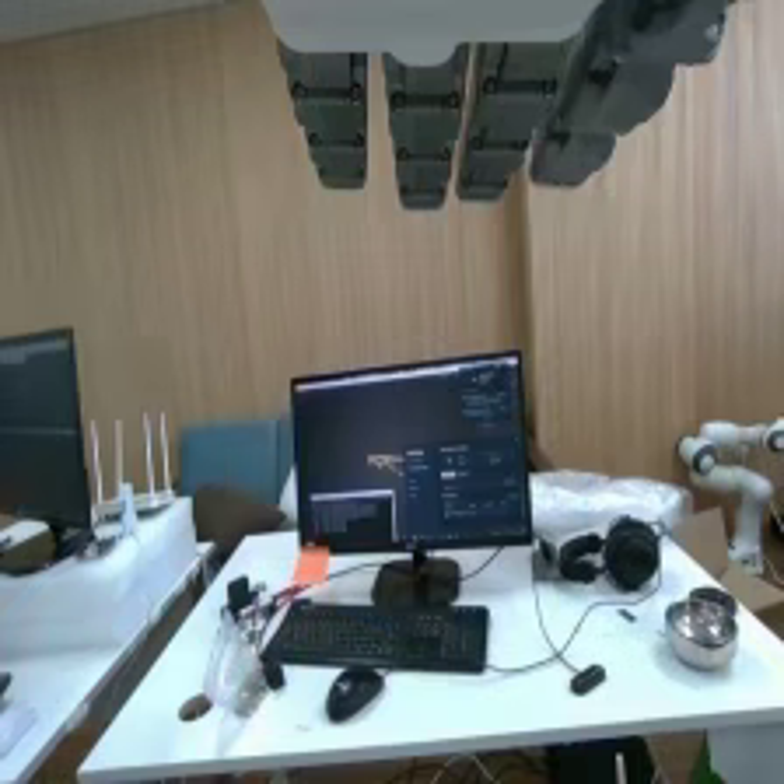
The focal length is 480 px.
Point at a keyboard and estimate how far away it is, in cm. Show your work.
Location: (327, 635)
Endpoints: (278, 632), (485, 640)
Apparent size = sqrt((485 - 278)^2 + (640 - 632)^2) = 207 px
True size: about 43.8 cm
Distance = focal length * true size / apparent size = 480 * 43.8 / 207 = 101.6 cm
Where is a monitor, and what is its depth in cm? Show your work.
Location: (411, 460)
Endpoints: (300, 478), (527, 465)
Apparent size = sqrt((527 - 300)^2 + (478 - 465)^2) = 227 px
True size: about 53.6 cm
Distance = focal length * true size / apparent size = 480 * 53.6 / 227 = 113.3 cm
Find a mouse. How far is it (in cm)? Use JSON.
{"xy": [351, 691], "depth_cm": 82.6}
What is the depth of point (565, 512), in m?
1.137
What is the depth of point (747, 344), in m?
2.608
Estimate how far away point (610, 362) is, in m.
2.601
